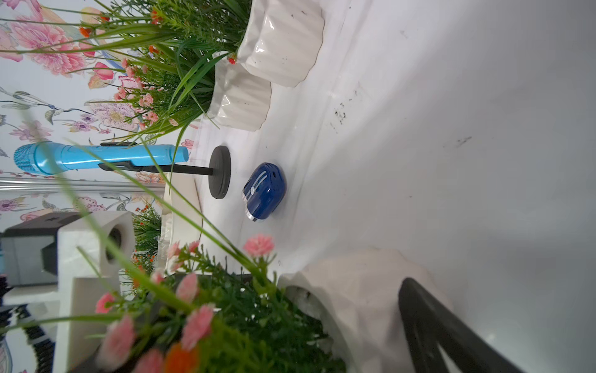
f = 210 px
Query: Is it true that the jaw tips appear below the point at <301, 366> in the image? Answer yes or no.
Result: no
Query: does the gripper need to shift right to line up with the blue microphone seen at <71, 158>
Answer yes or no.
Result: no
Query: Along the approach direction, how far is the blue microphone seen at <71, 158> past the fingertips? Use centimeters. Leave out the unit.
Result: 22.3
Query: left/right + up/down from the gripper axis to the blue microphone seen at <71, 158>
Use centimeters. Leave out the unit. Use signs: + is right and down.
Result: [-32.8, 2.5]
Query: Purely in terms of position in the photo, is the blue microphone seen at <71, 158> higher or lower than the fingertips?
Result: higher
